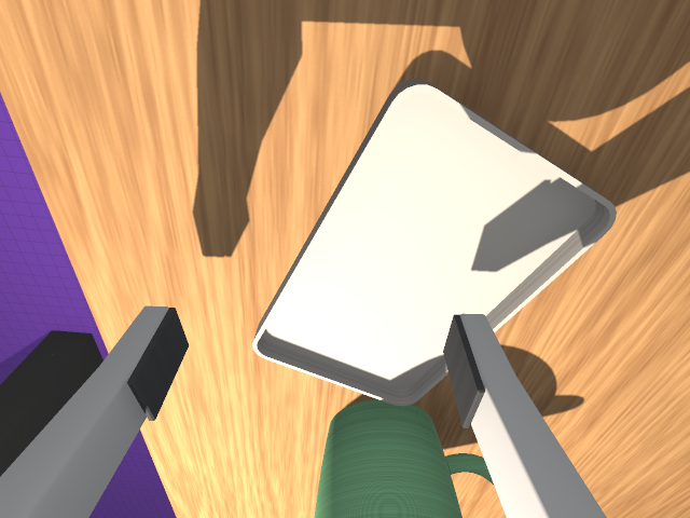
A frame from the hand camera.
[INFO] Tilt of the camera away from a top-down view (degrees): 35
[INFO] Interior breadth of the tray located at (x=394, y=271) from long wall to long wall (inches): 3.6
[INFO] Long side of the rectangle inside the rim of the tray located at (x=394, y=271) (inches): 5.4
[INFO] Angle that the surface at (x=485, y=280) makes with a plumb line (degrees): 90
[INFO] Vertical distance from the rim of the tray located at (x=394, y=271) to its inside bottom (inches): 0.4
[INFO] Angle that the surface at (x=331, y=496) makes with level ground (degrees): 87
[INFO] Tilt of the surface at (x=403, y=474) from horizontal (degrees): 87
